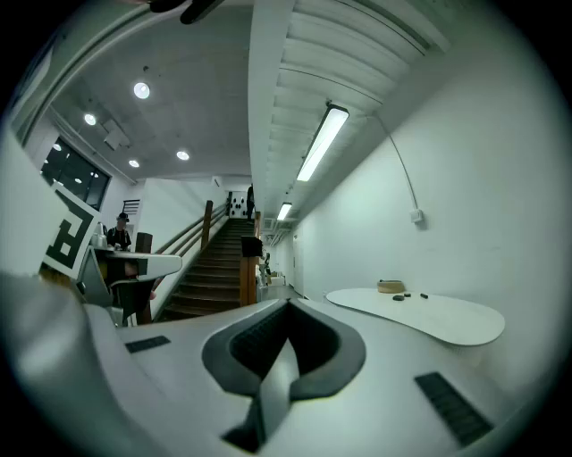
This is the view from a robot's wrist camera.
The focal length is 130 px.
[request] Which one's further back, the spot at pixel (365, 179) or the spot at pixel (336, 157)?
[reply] the spot at pixel (336, 157)
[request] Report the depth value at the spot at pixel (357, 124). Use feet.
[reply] approx. 4.3 ft
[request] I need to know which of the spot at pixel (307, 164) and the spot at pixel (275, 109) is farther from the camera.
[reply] the spot at pixel (307, 164)
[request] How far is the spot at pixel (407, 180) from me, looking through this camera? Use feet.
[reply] approx. 2.8 ft
